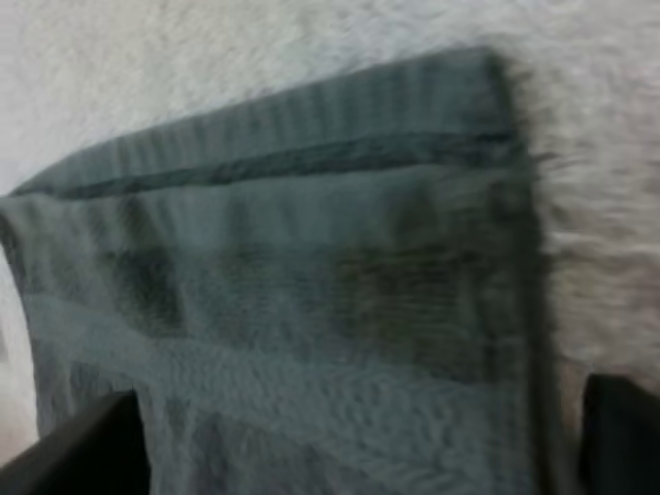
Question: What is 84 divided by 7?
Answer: 84 divided by 7 is 12.

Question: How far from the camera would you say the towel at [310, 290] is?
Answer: 13.8 centimetres.

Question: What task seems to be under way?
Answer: Folding or picking up a cloth

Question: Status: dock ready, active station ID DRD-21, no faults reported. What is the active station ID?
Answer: The active station ID is DRD-21.

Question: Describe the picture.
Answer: A folded dark grey-green cloth lies on a pale, speckled surface, with two dark, blurry gripper fingertips at the bottom corners.

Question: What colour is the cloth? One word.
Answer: Grey

